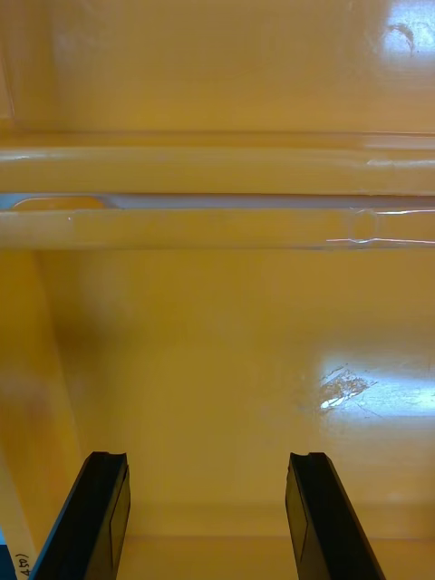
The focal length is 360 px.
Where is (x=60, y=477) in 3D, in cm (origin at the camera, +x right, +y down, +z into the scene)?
(-9.9, 12.4, 23.5)

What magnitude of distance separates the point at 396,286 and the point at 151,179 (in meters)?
0.158

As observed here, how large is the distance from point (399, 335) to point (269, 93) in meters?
0.159

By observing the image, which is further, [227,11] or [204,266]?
[204,266]

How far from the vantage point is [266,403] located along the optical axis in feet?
0.789

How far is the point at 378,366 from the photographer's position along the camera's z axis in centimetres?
22.8

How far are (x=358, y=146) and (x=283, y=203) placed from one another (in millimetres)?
33

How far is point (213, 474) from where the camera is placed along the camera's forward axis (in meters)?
0.267

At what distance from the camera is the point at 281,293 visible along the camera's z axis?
0.209 metres

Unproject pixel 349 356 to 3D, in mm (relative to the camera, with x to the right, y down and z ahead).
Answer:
(88, 42, 225)

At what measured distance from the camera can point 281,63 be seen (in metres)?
0.163

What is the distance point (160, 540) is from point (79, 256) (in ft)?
0.801

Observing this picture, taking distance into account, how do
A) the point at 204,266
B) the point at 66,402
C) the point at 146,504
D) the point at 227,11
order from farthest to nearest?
the point at 146,504
the point at 66,402
the point at 204,266
the point at 227,11

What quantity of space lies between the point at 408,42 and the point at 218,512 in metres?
0.325

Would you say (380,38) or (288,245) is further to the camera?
(380,38)

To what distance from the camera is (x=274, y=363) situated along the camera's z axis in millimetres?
228

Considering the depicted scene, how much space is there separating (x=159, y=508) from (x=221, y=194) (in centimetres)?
26.5

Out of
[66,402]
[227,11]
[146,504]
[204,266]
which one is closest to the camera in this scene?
[227,11]

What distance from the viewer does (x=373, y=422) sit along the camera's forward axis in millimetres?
247

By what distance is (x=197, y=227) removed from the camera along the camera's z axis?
12.4 centimetres

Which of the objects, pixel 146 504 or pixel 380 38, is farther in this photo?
pixel 146 504

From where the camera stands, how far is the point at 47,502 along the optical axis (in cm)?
22.0

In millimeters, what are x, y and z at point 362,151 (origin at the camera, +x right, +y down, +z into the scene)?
(52, -47, 121)
